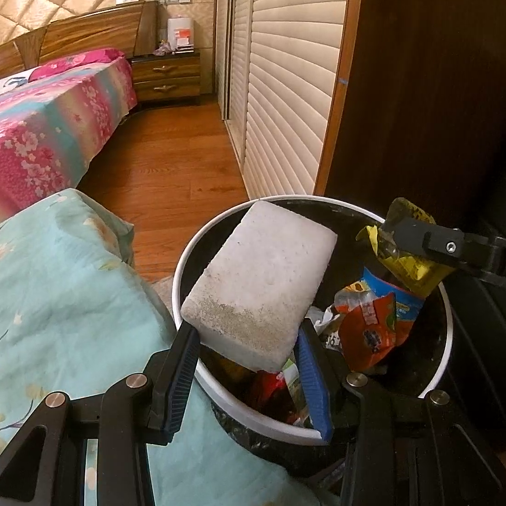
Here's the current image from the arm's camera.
Q1. Give me the width of the white foam block, please.
(A) 0.020 m
(B) 0.045 m
(C) 0.098 m
A1. (B) 0.045 m

Q2. depth of the turquoise flowered bedspread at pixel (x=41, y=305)
(A) 0.383 m
(B) 0.186 m
A2. (B) 0.186 m

Q3. which one closer to camera, the wooden nightstand or the white foam block?
(A) the wooden nightstand
(B) the white foam block
A3. (B) the white foam block

